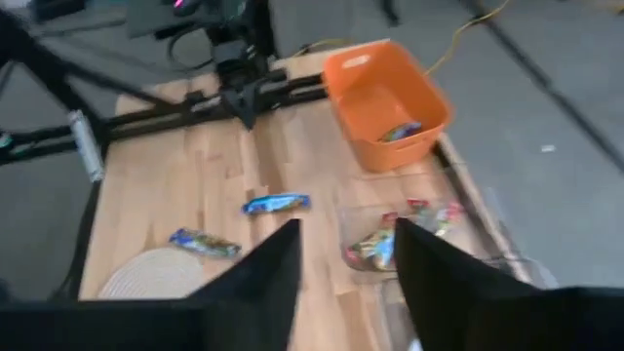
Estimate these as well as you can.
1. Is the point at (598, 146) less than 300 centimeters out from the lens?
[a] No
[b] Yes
[b] Yes
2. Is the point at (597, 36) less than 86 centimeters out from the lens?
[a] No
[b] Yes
[a] No
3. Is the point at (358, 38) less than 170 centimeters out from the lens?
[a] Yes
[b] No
[b] No
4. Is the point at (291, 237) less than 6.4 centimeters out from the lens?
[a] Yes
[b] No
[b] No
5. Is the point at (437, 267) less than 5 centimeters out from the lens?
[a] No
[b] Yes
[a] No
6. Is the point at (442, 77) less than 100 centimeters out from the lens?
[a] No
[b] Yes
[a] No
